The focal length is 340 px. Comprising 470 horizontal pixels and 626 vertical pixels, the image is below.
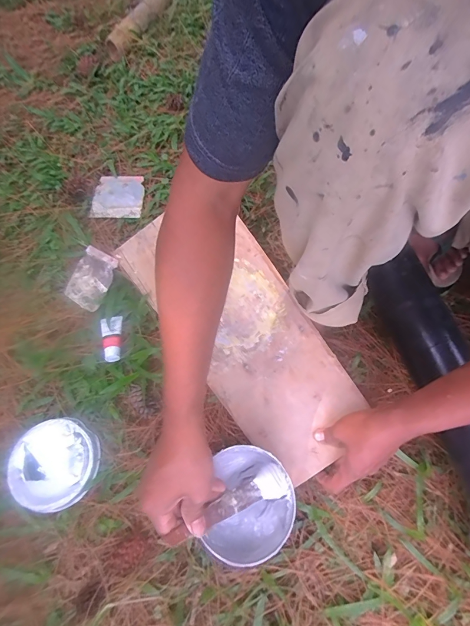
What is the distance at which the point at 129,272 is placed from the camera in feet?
1.922

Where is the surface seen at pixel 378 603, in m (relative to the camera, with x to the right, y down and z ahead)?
(0.184, 0.373, 0.431)

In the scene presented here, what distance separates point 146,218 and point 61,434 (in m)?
0.416

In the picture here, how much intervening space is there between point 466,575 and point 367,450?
210mm

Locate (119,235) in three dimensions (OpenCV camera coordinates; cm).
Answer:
(-23.3, -15.6, 67.7)

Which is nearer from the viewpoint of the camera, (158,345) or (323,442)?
(323,442)

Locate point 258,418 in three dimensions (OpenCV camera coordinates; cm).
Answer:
(3.7, 16.3, 52.2)

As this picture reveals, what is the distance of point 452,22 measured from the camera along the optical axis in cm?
14.9

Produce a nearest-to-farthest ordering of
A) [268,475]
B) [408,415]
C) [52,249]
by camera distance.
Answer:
1. [408,415]
2. [268,475]
3. [52,249]

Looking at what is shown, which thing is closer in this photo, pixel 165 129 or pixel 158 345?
pixel 158 345

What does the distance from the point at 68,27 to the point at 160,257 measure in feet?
3.555

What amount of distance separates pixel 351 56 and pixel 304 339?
1.296ft

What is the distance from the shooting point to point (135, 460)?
50.1 centimetres

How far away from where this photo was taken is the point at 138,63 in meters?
0.871

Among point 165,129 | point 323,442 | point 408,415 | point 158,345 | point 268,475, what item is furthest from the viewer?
point 165,129

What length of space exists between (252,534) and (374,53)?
52.1 cm

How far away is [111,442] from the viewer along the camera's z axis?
521 millimetres

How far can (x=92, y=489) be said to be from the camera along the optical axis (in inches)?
19.31

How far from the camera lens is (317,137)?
19.6cm

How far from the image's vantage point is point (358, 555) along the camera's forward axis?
457 mm

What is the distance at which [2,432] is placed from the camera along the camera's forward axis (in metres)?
0.533

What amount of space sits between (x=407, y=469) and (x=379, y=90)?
0.513 metres

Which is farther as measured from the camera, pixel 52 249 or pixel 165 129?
pixel 165 129
